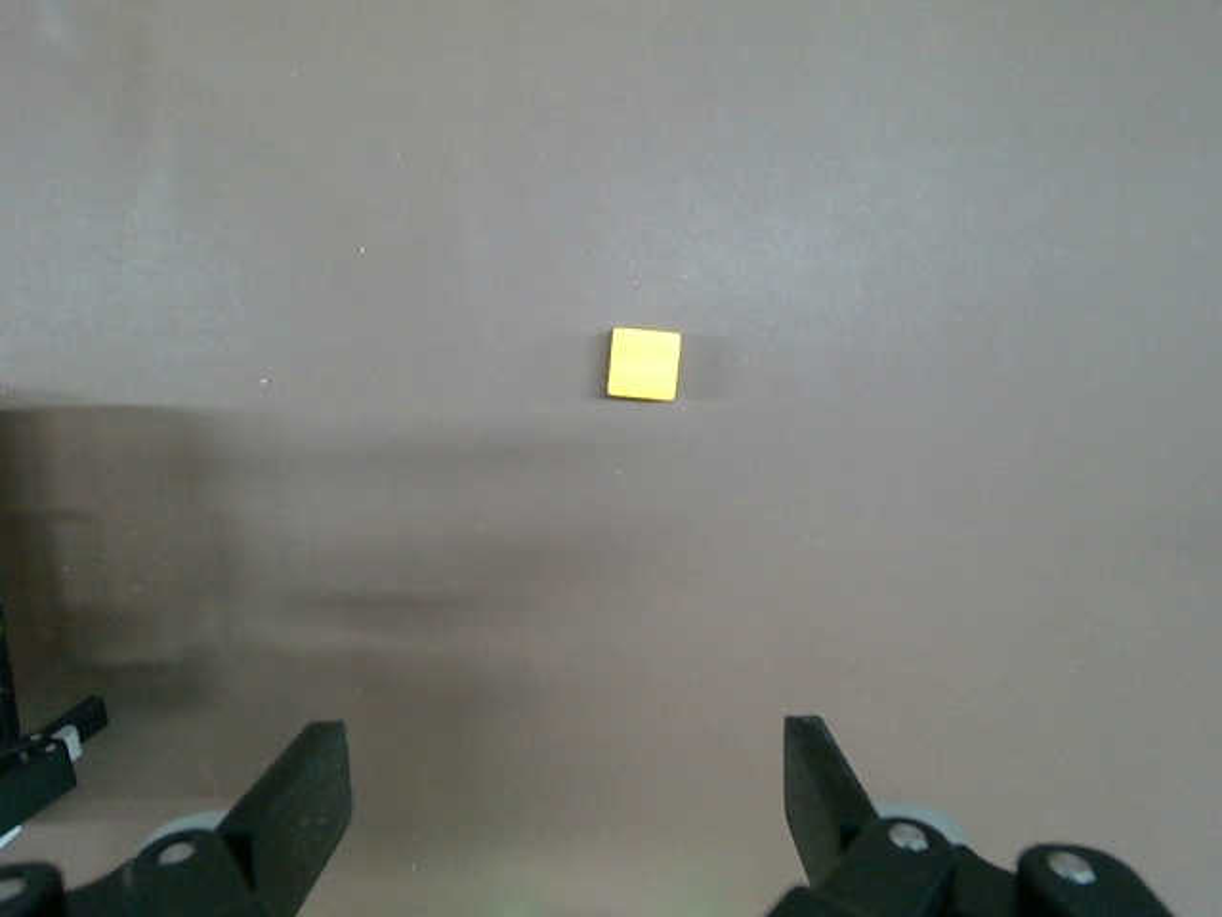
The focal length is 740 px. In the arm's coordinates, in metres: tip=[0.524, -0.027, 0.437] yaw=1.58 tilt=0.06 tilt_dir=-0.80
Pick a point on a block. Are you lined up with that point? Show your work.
Block: at (642, 373)
Going straight down, the gripper lands at: (620, 450)
Offset right in the picture ≈ 0.018 m
Offset up in the picture ≈ 0.063 m
Picture right, in the arm's axes = (cos(yaw), sin(yaw)) = (cos(1.58), sin(1.58)) = (-0.009, 1.000)
Picture up, in the arm's axes = (-sin(yaw), cos(yaw)) = (-1.000, -0.009)
Move = offset right × picture right + offset up × picture up = 0.018 × (-0.009, 1.000) + 0.063 × (-1.000, -0.009) = (-0.063, 0.017) m
Goal = tip + move = (0.524, -0.027) + (-0.063, 0.017) = (0.461, -0.010) m
Length of the move = √((-0.063)² + 0.017²) = 0.065 m
Lined up (within 0.02 m)? 0.065 ≥ 0.02, so no
